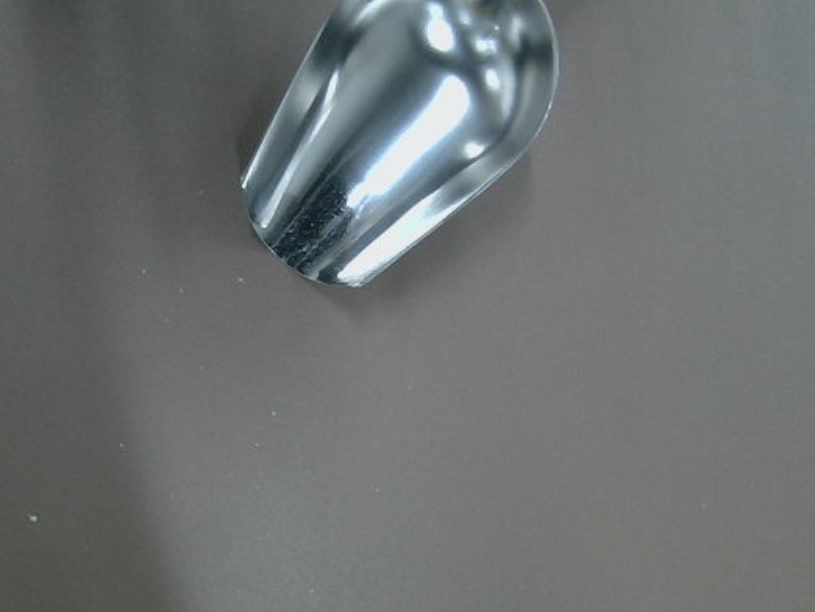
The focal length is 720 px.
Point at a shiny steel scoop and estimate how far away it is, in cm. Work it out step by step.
Pixel: (403, 128)
Edge pixels: (305, 56), (497, 179)
Apparent size = sqrt((497 - 305)**2 + (179 - 56)**2) = 228 px
Actual size ~ 9.6 cm
Depth = focal length * actual size / apparent size = 720 * 9.6 / 228 = 30.3 cm
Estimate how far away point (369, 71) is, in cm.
30.7
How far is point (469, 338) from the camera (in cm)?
34.4
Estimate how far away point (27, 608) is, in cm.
33.2
